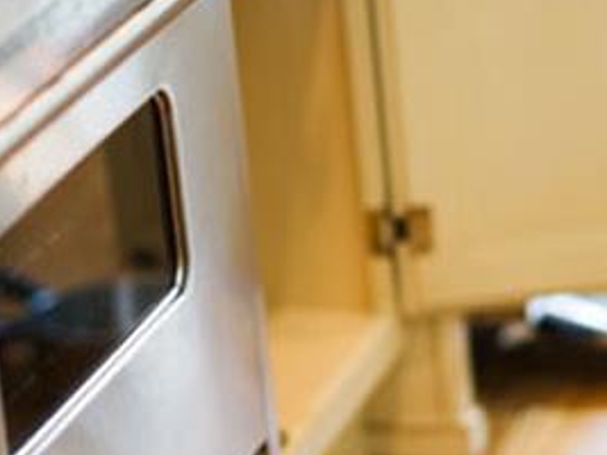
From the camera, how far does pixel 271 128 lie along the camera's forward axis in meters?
3.01

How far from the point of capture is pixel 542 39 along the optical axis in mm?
2910

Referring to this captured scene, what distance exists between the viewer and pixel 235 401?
249 cm

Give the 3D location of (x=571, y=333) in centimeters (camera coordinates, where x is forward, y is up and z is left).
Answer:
(325, -13, -32)

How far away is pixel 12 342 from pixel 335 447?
39.0 inches

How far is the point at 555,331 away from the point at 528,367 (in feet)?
0.27

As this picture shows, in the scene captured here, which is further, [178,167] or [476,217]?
[476,217]

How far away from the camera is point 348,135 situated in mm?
2968

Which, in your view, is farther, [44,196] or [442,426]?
[442,426]

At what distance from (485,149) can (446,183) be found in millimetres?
57

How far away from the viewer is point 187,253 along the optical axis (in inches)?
93.3

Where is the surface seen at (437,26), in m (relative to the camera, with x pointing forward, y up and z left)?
(2.90, 0.21, -0.14)

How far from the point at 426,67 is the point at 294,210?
244mm

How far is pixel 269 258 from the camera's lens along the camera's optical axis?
3.08m

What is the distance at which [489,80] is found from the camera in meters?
2.92

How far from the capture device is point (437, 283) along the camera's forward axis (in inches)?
118

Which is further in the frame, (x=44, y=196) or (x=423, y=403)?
(x=423, y=403)

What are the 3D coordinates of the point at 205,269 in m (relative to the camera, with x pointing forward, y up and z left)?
(2.40, -0.04, 0.09)

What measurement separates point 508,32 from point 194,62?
0.64 metres

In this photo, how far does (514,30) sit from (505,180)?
171 mm

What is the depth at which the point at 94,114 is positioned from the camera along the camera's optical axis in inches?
84.1
